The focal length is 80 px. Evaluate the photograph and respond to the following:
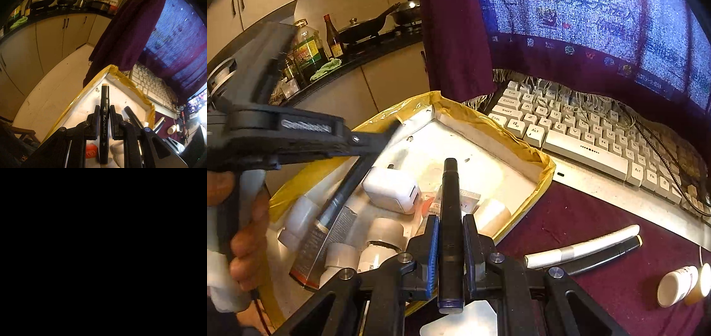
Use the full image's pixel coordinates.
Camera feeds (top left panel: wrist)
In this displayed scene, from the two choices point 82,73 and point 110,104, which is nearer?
point 110,104

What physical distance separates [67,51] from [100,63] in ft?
3.536

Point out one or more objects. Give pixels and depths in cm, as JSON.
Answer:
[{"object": "black marker", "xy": [104, 124], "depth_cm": 11.0}]

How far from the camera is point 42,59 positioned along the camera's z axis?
64.4cm

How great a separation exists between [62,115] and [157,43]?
0.329 meters

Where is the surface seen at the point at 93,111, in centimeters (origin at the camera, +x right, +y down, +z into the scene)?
(-2.1, 4.9, 15.9)

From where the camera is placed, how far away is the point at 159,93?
0.850 feet

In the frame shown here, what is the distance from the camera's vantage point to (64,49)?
0.941m

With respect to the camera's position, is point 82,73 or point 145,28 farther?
point 82,73

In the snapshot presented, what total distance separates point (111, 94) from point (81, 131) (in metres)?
0.139

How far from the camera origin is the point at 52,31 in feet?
1.666

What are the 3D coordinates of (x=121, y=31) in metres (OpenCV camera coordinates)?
(0.038, -0.127, 0.143)

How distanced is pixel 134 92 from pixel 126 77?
51 mm

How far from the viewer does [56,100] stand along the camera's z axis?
0.786 metres

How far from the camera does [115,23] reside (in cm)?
15.3

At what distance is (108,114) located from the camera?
120mm

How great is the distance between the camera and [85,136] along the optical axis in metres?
0.067

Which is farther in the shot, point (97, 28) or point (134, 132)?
point (97, 28)
